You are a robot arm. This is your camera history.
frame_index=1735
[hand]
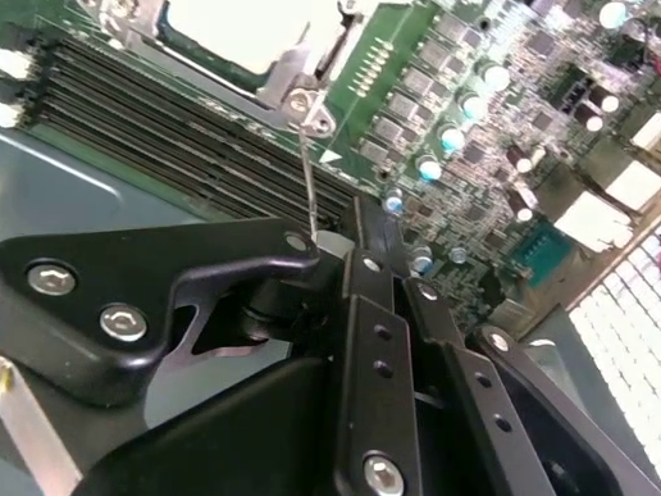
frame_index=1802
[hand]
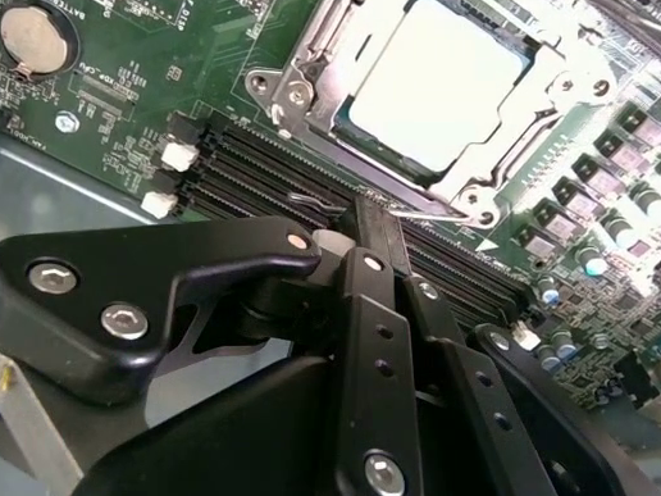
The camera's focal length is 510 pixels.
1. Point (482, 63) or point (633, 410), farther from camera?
Point (633, 410) is deeper.
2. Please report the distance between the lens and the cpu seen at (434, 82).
The cpu seen at (434, 82) sits about 15.6 centimeters away.
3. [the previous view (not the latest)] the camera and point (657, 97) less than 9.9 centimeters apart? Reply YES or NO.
NO.
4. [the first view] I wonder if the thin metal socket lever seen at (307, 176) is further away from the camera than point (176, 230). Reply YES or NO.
YES.
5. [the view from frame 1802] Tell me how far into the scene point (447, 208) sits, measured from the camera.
It's 18.6 centimeters away.
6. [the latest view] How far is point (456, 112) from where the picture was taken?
Close to 16.1 centimeters.
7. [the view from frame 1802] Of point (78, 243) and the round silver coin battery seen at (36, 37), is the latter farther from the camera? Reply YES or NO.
YES.
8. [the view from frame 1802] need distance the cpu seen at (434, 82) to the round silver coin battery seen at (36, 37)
Around 12.3 centimeters, point to point.
